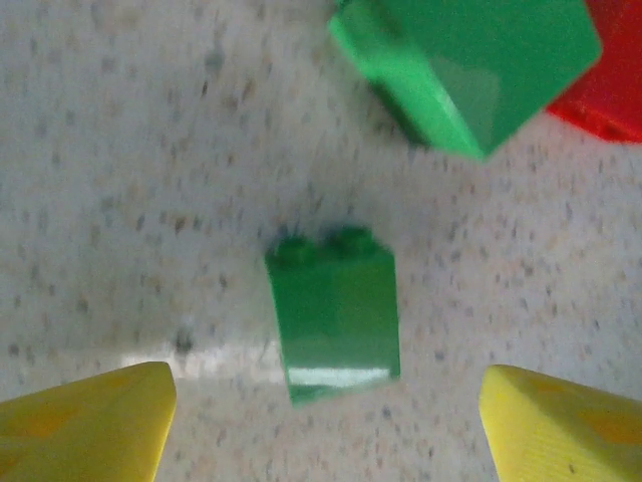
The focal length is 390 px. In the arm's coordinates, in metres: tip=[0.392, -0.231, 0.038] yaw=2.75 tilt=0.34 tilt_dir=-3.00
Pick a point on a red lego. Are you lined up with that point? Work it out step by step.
Red lego: pixel (603, 102)
Going straight down, the gripper lands at: (317, 364)
Error right in the picture ≈ 0.075 m
Error up in the picture ≈ 0.063 m
Picture right, in the arm's axes = (cos(yaw), sin(yaw)) = (cos(2.75), sin(2.75)) = (-0.924, 0.382)
Picture up, in the arm's axes = (-sin(yaw), cos(yaw)) = (-0.382, -0.924)
Move = error right × picture right + error up × picture up = 0.075 × (-0.924, 0.382) + 0.063 × (-0.382, -0.924) = (-0.093, -0.030) m
New position = tip + move = (0.392, -0.231) + (-0.093, -0.030) = (0.299, -0.261) m
Distance to move = √((-0.093)² + (-0.030)²) = 0.098 m
Lined up (within 0.02 m)? 0.098 ≥ 0.02, so no
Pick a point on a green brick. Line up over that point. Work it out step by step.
Green brick: pixel (333, 288)
Going straight down, the gripper lands at: (317, 364)
Error right in the picture ≈ 0.005 m
Error up in the picture ≈ 0.020 m
Picture right, in the arm's axes = (cos(yaw), sin(yaw)) = (cos(2.75), sin(2.75)) = (-0.924, 0.382)
Picture up, in the arm's axes = (-sin(yaw), cos(yaw)) = (-0.382, -0.924)
Move = error right × picture right + error up × picture up = 0.005 × (-0.924, 0.382) + 0.020 × (-0.382, -0.924) = (-0.012, -0.017) m
New position = tip + move = (0.392, -0.231) + (-0.012, -0.017) = (0.380, -0.248) m
Distance to move = √((-0.012)² + (-0.017)²) = 0.021 m
Lined up before the move (within 0.02 m)? 0.021 ≥ 0.02, so no
